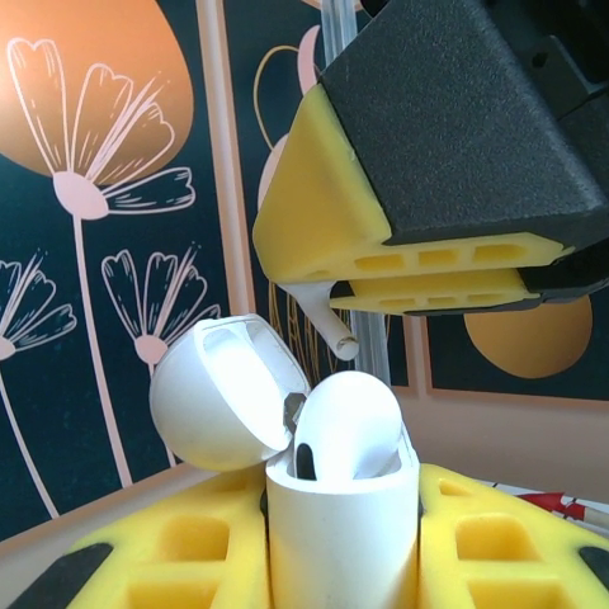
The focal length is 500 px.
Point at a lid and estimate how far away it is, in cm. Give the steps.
Pixel: (222, 383)
Edge pixels: (185, 334), (268, 458)
Span in the image = sqrt((268 - 185)^2 + (458 - 334)^2) = 149 px
Physical span: about 2.2 cm
Depth = focal length * physical span / span in the image = 500 * 2.2 / 149 = 7.4 cm
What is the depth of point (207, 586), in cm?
6.0
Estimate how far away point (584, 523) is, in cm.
54.4
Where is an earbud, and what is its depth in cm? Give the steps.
Pixel: (349, 424)
Edge pixels: (297, 426), (401, 426)
Span in the image = 401 - 297 = 104 px
Physical span: about 1.6 cm
Depth = focal length * physical span / span in the image = 500 * 1.6 / 104 = 7.7 cm
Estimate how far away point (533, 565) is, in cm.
6.3
